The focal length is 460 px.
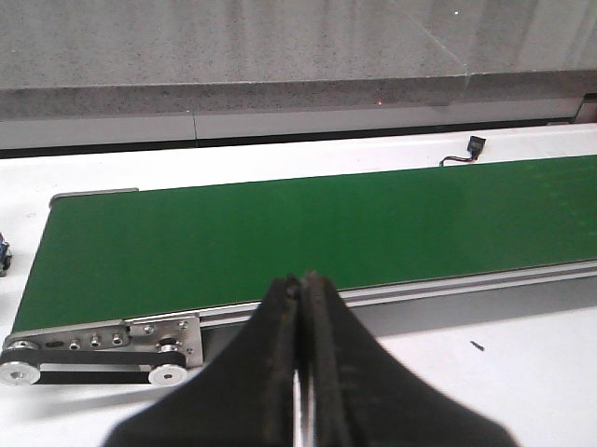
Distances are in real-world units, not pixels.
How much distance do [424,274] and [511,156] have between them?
355mm

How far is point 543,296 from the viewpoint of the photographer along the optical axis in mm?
461

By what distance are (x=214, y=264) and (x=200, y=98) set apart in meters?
0.277

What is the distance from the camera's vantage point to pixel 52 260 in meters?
0.372

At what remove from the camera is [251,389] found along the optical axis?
0.211 feet

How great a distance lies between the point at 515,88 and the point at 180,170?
48.2cm

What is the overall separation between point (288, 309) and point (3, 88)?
570 millimetres

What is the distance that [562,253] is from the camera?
40.6 centimetres

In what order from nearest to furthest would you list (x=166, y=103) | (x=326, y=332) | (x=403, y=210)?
(x=326, y=332) → (x=403, y=210) → (x=166, y=103)

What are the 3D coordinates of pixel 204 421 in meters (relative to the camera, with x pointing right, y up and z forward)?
(-0.012, -0.027, 0.056)

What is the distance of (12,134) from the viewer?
0.573m

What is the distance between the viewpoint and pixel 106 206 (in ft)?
1.387

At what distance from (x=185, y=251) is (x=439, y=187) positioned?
0.261m

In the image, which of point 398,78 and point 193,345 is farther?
point 398,78

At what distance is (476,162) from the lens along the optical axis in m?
0.638

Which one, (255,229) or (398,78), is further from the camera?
(398,78)

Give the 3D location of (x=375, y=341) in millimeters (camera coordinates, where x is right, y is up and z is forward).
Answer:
(13, -24, 81)

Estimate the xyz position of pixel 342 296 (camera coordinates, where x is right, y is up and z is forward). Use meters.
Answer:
(0.035, -0.075, 0.368)

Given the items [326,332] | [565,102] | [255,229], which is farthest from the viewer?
[565,102]

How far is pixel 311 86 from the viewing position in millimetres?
594

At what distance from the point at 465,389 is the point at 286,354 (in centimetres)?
36.0

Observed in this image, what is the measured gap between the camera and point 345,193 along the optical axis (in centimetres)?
45.6
